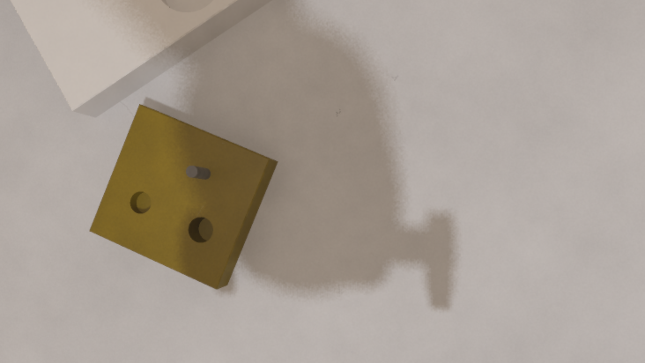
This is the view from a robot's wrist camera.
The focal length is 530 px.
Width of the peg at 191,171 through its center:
0.5 centimetres
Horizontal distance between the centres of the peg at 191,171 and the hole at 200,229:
2.5 centimetres
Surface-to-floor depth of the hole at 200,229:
1.2 centimetres
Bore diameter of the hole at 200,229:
1.2 centimetres
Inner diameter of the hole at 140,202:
1.0 centimetres
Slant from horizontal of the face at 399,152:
0 degrees
